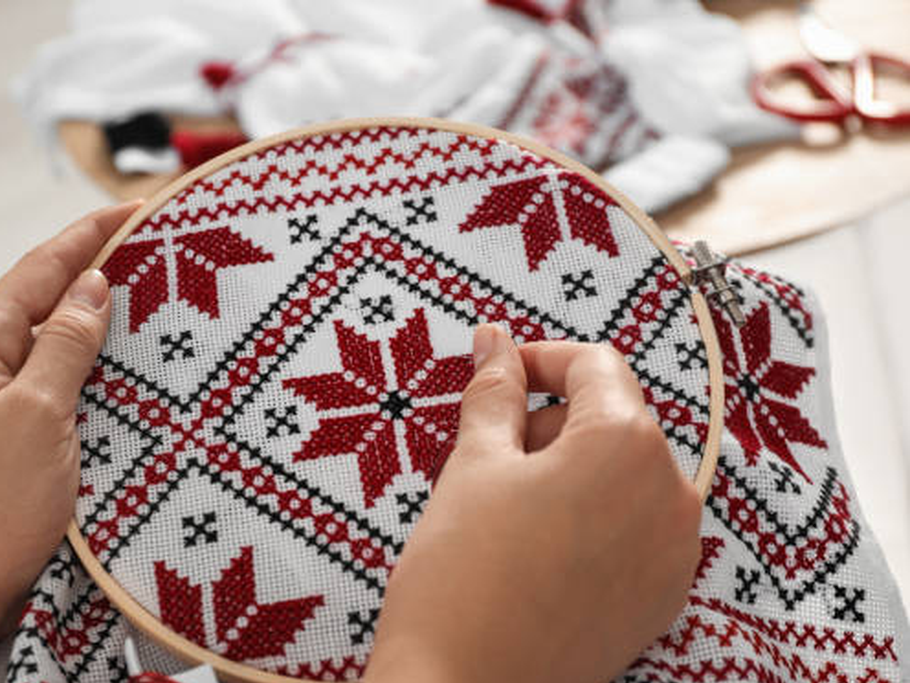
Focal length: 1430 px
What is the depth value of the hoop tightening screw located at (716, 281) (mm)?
I'd estimate 465 millimeters.
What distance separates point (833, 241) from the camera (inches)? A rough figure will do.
Depth: 24 inches.
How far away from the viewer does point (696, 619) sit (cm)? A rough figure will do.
43 centimeters.
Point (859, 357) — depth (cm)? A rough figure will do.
It's 56 centimeters away.
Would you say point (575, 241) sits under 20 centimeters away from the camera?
no
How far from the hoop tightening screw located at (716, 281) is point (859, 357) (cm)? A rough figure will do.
I'd say 13 centimeters.
